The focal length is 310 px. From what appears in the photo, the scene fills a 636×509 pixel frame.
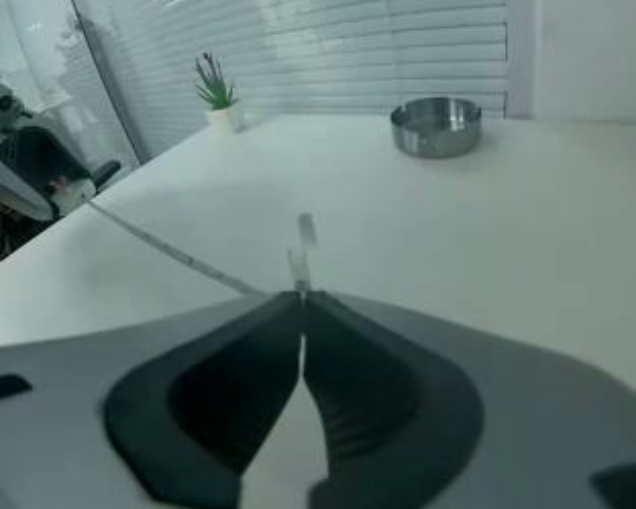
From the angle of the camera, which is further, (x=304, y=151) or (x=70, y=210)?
(x=304, y=151)

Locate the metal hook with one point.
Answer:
(304, 241)

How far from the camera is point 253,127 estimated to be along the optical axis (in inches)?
18.58

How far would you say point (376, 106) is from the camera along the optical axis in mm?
437

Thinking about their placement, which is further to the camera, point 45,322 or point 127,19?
point 127,19

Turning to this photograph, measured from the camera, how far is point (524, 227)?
0.685ft

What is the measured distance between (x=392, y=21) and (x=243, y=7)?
257 millimetres

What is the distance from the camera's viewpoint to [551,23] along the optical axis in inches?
8.78

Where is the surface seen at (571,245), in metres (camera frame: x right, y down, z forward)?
(0.172, 0.006, 0.186)

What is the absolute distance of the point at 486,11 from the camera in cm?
26.8

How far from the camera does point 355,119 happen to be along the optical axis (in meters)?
0.41

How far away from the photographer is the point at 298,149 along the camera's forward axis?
37.7cm

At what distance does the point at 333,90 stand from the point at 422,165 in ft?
0.81

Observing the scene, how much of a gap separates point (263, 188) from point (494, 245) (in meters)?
0.23

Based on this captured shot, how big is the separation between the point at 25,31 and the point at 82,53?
28.07 inches

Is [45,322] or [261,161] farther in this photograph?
[261,161]

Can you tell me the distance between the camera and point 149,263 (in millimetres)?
278

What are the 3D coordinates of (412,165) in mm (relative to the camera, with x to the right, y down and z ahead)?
(97, -85, 296)
